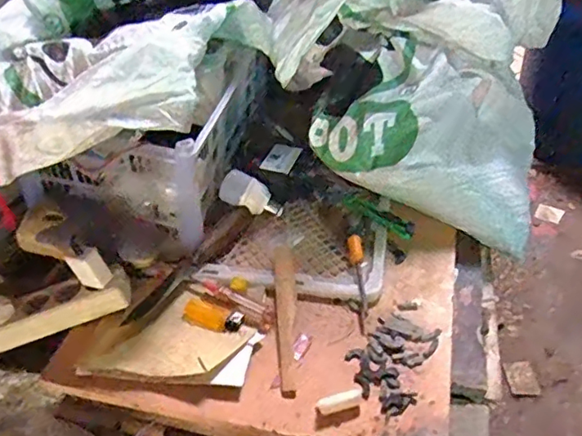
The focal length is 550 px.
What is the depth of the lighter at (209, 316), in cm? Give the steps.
Opposite edges: (184, 306), (240, 326)
Actual size across the view ≈ 7.7 cm
Apparent size = √((240 - 184)² + (326 - 306)²) = 59 px
Depth = focal length × actual size / apparent size = 550 × 7.7 / 59 = 71.8 cm
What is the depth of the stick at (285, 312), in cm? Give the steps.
Opposite edges: (283, 246), (289, 397)
Actual size across the view ≈ 19.6 cm
Apparent size = √((289 - 283)² + (397 - 246)²) = 151 px
Depth = focal length × actual size / apparent size = 550 × 19.6 / 151 = 71.4 cm
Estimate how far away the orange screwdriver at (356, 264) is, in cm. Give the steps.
Opposite edges: (350, 235), (365, 334)
Actual size across the view ≈ 13.5 cm
Apparent size = √((365 - 350)² + (334 - 235)²) = 100 px
Depth = focal length × actual size / apparent size = 550 × 13.5 / 100 = 74.2 cm
